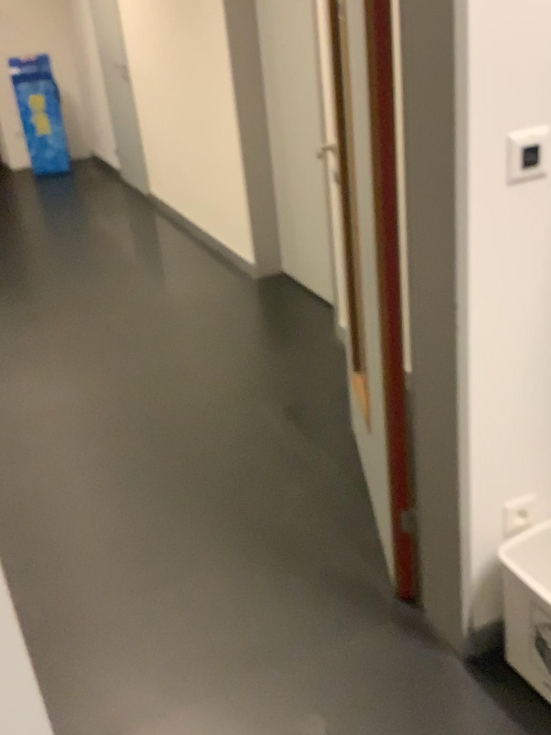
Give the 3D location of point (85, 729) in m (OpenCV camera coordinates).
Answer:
(-0.42, 0.81, 1.82)

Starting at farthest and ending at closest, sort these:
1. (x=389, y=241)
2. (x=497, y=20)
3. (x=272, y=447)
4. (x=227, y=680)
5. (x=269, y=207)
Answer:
(x=269, y=207) > (x=272, y=447) > (x=227, y=680) > (x=389, y=241) > (x=497, y=20)

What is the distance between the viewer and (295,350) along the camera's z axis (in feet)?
11.6

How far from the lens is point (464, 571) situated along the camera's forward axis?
5.97 ft

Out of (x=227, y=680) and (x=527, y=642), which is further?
(x=227, y=680)

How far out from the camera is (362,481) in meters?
2.55

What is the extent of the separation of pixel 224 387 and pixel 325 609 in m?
1.35

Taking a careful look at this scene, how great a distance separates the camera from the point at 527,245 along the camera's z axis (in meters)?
1.58

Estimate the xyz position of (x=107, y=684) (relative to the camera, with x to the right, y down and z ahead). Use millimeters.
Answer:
(-396, 748, 1932)

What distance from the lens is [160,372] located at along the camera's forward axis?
347 centimetres

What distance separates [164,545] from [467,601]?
941 mm

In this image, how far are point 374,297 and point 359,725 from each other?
934mm

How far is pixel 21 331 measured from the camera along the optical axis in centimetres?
404

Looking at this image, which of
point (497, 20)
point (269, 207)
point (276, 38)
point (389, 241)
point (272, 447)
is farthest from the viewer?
point (269, 207)

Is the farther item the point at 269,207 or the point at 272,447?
the point at 269,207

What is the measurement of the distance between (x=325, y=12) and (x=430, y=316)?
0.77 m

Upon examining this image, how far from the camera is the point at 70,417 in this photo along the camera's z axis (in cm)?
317

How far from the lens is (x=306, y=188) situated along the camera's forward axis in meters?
3.97

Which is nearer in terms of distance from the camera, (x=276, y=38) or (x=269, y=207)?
(x=276, y=38)

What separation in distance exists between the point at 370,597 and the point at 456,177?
3.81ft

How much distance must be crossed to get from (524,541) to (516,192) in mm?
815

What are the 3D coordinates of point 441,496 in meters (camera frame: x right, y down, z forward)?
(0.36, 0.28, 1.76)

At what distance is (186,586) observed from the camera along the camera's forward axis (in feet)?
7.30
